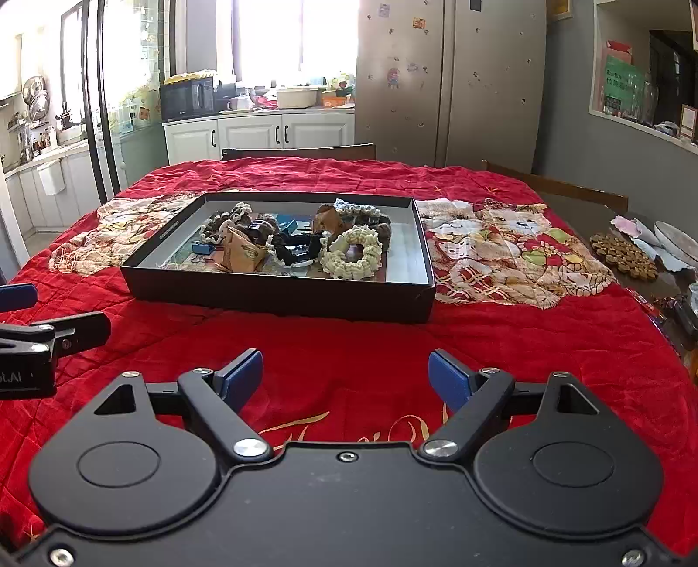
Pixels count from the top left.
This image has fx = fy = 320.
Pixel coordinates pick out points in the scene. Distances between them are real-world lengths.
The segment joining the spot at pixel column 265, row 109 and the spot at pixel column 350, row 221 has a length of 1820 millimeters.
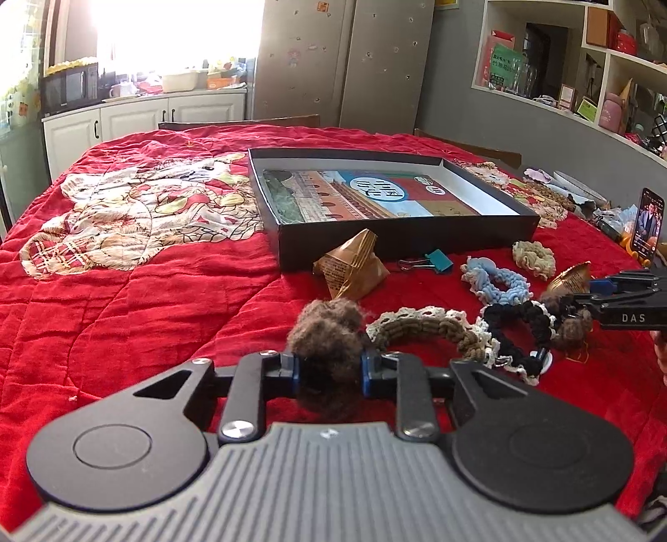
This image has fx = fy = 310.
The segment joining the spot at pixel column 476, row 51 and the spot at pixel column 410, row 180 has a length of 1337 millimeters.
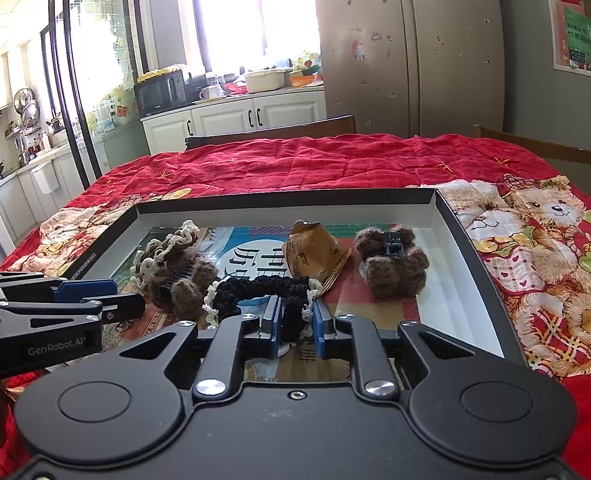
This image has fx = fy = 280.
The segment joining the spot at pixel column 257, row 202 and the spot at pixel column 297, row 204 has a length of 39 millimeters.
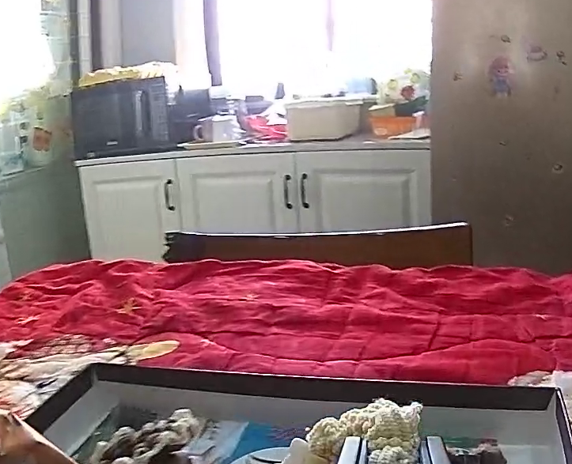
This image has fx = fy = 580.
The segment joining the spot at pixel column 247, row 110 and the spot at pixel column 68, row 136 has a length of 780 millimeters.
